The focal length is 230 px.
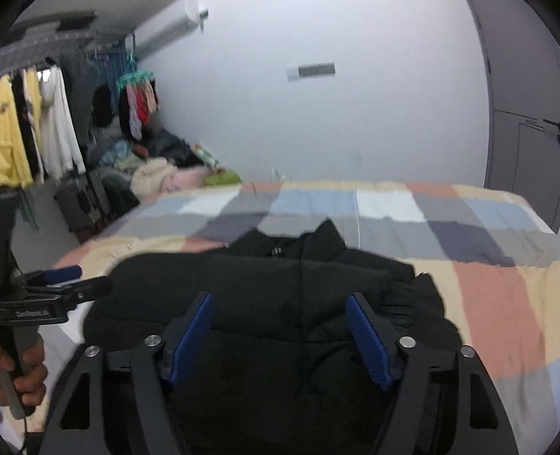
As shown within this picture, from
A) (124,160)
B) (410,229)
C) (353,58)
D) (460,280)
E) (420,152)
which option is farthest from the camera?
(124,160)

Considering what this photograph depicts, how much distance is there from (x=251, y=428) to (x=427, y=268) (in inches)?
14.87

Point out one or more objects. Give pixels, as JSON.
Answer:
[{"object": "bed", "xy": [501, 285]}]

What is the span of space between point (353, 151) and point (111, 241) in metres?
1.556

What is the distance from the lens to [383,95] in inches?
49.14

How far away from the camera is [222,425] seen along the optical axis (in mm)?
121

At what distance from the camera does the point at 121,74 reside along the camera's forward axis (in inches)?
47.53

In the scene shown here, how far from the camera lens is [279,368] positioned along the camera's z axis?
154 mm

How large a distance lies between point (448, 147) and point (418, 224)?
1.342 metres

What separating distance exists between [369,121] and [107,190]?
2078 mm

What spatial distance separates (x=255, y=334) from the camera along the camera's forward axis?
0.186m

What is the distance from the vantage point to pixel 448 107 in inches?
43.46

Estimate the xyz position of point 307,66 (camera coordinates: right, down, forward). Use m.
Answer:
(0.198, -1.134, 1.292)

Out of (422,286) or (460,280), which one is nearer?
(422,286)

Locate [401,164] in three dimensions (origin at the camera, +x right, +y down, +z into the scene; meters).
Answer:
(0.892, -0.471, 1.455)

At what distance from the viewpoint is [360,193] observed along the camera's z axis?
65.8 centimetres

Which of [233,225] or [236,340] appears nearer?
[236,340]

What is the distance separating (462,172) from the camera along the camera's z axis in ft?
4.243
